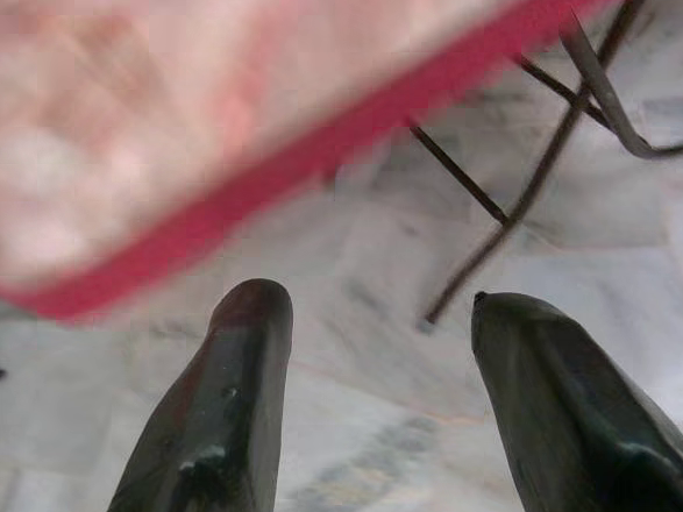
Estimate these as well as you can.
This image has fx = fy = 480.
What depth does the camera see pixel [348, 421] at? A rough figure will do. 78 cm
How far is pixel [583, 225] from where the picture was taken? A rough figure will do. 84 cm
For pixel [654, 130] and pixel [215, 329], whose distance to the camera is larger? pixel [654, 130]
What's the 3D distance pixel [464, 264] to pixel [215, 329]? A rough figure will do. 79 cm
What's the spatial distance between pixel [425, 218] and pixel [348, 421]? A rough figure will do. 40 cm
Not the pixel distance, the real one: how far is pixel [654, 130] from pixel [369, 284]? A rough figure will do. 60 cm
